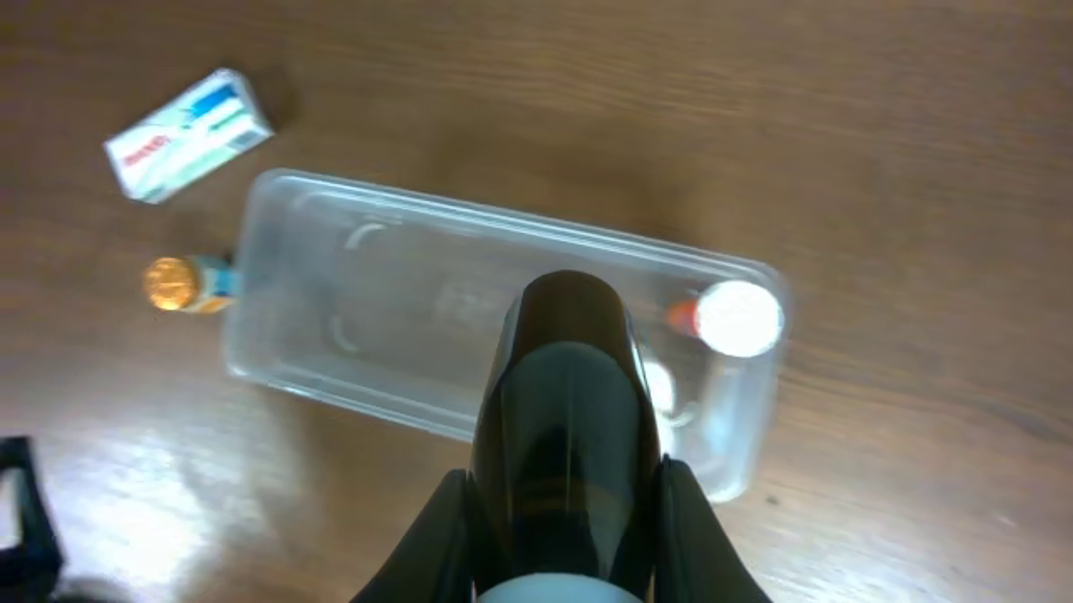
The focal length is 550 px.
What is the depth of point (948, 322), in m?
0.365
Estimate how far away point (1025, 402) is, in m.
0.357
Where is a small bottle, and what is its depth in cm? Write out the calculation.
Position in the image: (188, 282)
Endpoints: (189, 257), (189, 312)
Apparent size = 312 − 257 = 55 px
Actual size ≈ 4.2 cm
Depth = focal length × actual size ÷ apparent size = 550 × 4.2 ÷ 55 = 42.0 cm
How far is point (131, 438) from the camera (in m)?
0.461
